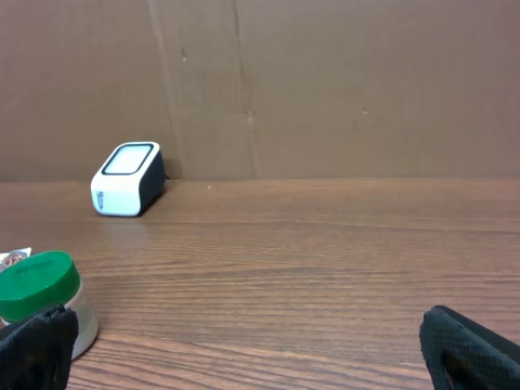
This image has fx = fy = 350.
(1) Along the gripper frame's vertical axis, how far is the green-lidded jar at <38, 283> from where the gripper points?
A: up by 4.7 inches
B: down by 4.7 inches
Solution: B: down by 4.7 inches
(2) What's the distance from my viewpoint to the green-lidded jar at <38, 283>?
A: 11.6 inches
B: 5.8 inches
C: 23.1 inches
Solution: A: 11.6 inches
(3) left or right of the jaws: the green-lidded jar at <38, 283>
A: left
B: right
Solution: A: left
